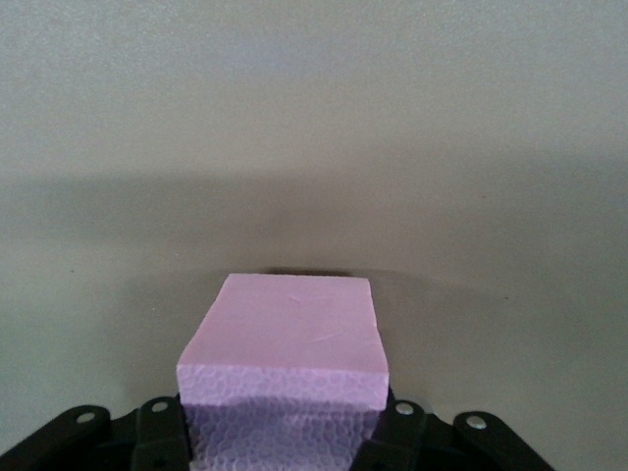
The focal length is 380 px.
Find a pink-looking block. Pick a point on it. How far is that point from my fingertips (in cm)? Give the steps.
Where the fingertips would meet: at (293, 383), depth ≈ 16.4 cm
Pink-looking block: at (282, 370), depth ≈ 10.3 cm
Forward = object depth − fingertip depth = 10.3 − 16.4 = -6.1 cm
Right of the fingertips ≈ 0.1 cm
Down from the fingertips ≈ -2.7 cm
Distance = √(forward² + right² + down²) = √((-6.1)² + 0.1² + (-2.7)²) = 6.7 cm
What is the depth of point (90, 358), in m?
0.20
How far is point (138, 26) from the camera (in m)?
0.14
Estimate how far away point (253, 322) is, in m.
0.12
